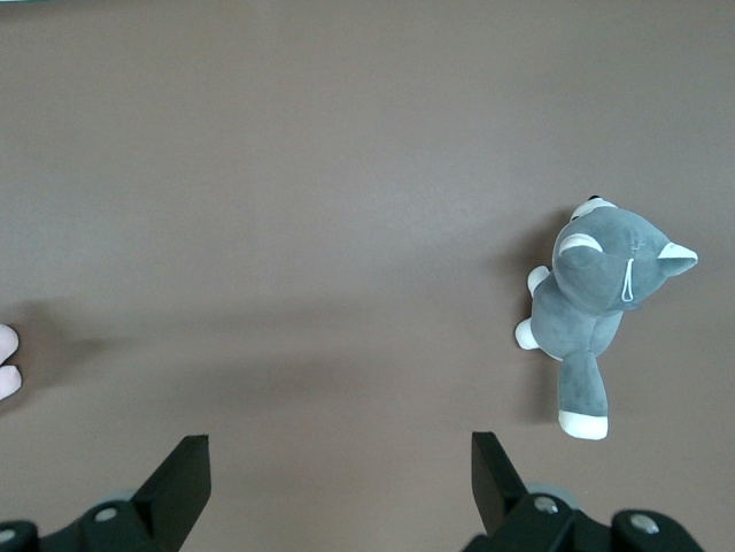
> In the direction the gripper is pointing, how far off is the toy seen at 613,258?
The toy seen at 613,258: 29.0 cm.
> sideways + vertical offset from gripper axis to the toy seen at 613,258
The sideways and vertical offset from the gripper's axis to the toy seen at 613,258 is 26.1 cm to the right and 4.6 cm up.
